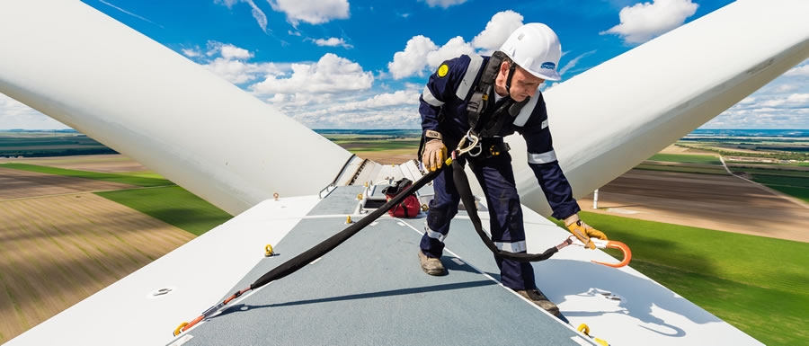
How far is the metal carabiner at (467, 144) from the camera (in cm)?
238.6
